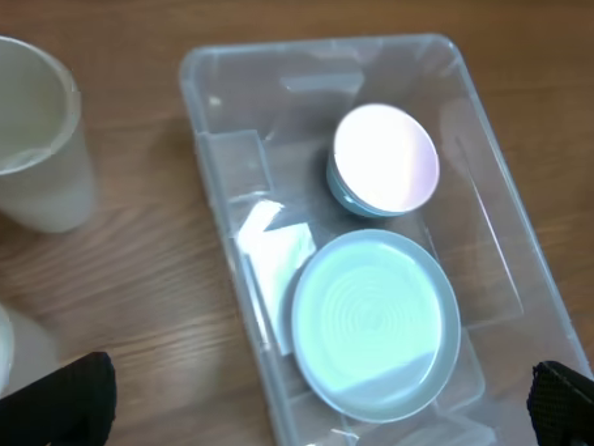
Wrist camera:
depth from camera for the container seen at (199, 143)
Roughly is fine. 322 mm.
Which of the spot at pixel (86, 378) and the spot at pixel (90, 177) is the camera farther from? The spot at pixel (90, 177).
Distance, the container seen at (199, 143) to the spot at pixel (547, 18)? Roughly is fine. 692 mm.
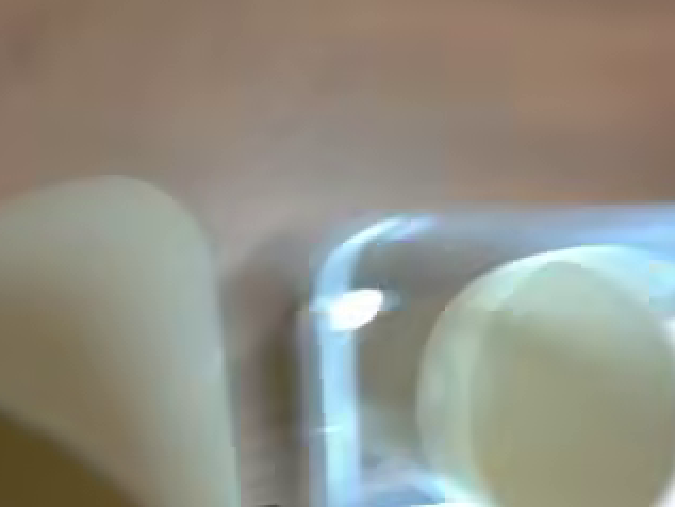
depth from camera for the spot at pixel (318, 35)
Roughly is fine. 379 mm.
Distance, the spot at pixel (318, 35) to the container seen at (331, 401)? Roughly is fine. 195 mm.
